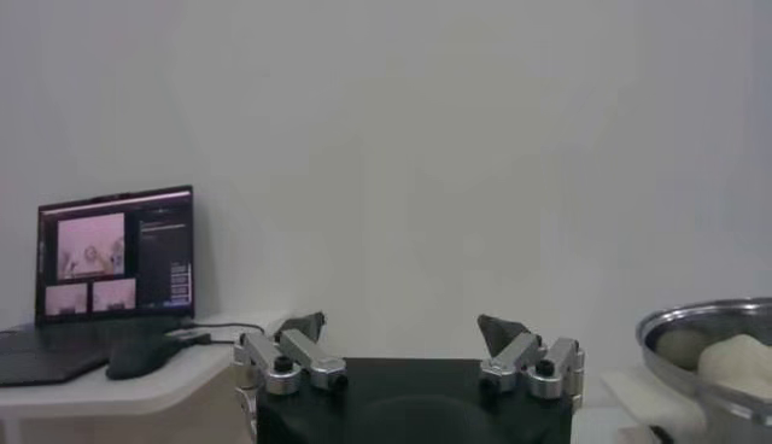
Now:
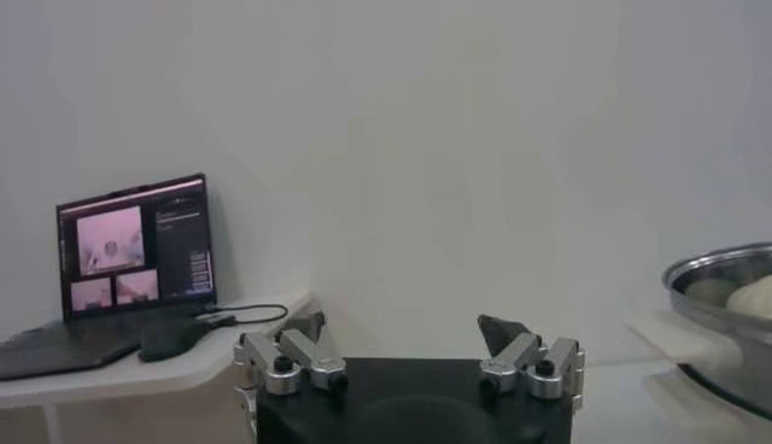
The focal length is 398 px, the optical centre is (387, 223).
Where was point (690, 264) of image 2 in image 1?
[664, 317]
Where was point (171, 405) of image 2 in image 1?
[139, 419]
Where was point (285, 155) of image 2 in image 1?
[275, 173]
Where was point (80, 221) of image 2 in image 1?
[61, 224]
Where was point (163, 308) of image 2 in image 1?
[138, 319]
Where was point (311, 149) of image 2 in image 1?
[302, 169]
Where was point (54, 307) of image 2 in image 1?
[27, 309]
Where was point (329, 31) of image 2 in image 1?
[329, 55]
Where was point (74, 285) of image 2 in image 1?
[49, 289]
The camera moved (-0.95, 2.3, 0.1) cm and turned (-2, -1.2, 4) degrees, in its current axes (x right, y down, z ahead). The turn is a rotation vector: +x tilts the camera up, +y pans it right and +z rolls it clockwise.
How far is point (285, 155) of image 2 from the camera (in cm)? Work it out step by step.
Match in image 1: (275, 173)
Lens distortion: small
Corrected for the turn = (275, 173) rotated by (2, 1.2, -4) degrees = (280, 167)
Disparity in y = 167 - 155 = 12 px
Pixels from centre = 167 - 223 = -56 px
Depth = (focal length × move down - pixels from centre × move ahead) / disparity = (398 × 2.3 - (-56) × 0.1) / 12 = (915.4 - (-5.6)) / 12 = 921 / 12 = 76.8 cm
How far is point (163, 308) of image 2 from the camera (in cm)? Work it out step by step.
Match in image 1: (138, 319)
Lens distortion: small
Corrected for the turn = (138, 319) rotated by (2, 1.2, -4) degrees = (158, 320)
Disparity in y = 320 - 308 = 12 px
Pixels from centre = 320 - 223 = 97 px
Depth = (focal length × move down - pixels from centre × move ahead) / disparity = (398 × 2.3 - 97 × 0.1) / 12 = (915.4 - 9.7) / 12 = 905.7 / 12 = 75.5 cm
